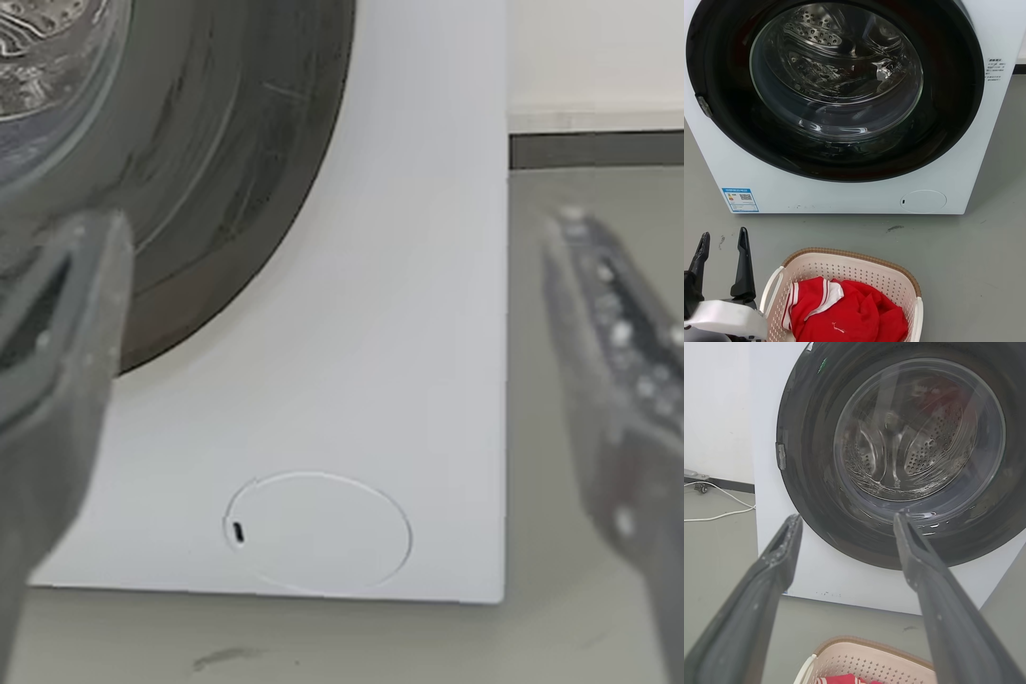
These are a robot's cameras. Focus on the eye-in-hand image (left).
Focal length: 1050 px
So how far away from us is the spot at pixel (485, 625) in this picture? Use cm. ~71.8 cm.
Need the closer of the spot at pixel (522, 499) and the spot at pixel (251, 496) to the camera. The spot at pixel (251, 496).
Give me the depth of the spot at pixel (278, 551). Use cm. ~68.0 cm.
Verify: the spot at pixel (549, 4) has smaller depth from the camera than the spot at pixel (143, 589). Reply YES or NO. NO.
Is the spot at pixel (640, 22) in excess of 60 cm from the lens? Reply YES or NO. YES.
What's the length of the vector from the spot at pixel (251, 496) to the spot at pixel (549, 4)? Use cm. ~64.3 cm.
